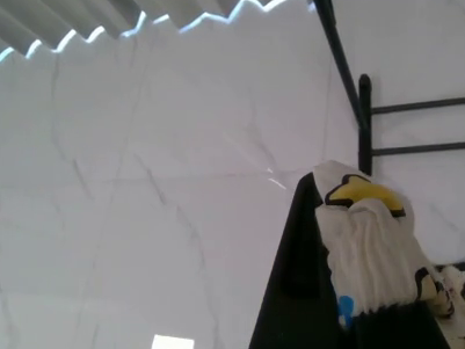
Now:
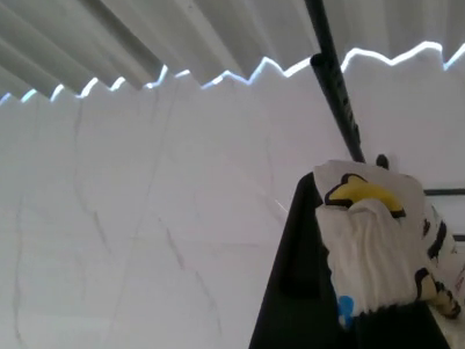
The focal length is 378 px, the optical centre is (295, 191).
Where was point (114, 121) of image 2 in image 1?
[92, 71]
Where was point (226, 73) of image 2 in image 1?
[205, 15]
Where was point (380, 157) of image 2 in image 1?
[363, 76]
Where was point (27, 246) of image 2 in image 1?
[5, 199]
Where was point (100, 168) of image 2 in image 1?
[78, 117]
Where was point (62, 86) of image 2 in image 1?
[38, 41]
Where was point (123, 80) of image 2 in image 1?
[102, 30]
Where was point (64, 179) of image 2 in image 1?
[42, 131]
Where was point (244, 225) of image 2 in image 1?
[226, 156]
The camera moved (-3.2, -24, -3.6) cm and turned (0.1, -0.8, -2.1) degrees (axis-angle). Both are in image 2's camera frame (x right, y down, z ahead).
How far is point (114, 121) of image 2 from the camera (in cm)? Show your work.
Match in image 1: (92, 71)
Lens distortion: small
With the camera's turn undone = (92, 71) rotated by (-0.1, 0.8, 2.1) degrees = (103, 65)
Disparity in y = 65 - 121 = -56 px
Pixels from centre = 65 - 191 = -126 px
Depth = (focal length · move down - pixels from centre · move ahead) / disparity = (378 · (-24) - (-126) · (-3.6)) / (-56) = (-9072 - 453.6) / (-56) = -9525.6 / (-56) = 170.1 cm
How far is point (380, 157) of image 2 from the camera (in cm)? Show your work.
Match in image 1: (363, 76)
Lens distortion: small
With the camera's turn undone = (363, 76) rotated by (-0.1, 0.8, 2.1) degrees = (373, 79)
Disparity in y = 79 - 157 = -78 px
Pixels from centre = 79 - 191 = -112 px
Depth = (focal length · move down - pixels from centre · move ahead) / disparity = (378 · (-24) - (-112) · (-3.6)) / (-78) = (-9072 - 403.2) / (-78) = -9475.2 / (-78) = 121.5 cm
